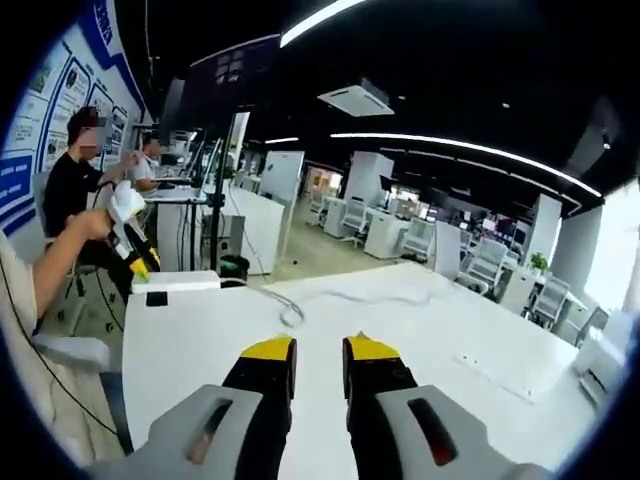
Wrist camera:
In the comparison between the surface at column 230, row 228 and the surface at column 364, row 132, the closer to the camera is the surface at column 230, row 228.
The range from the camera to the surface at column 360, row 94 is two hundred forty-two centimetres.
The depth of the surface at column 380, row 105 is two hundred sixty centimetres.
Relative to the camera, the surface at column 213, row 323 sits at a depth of thirty-four centimetres.
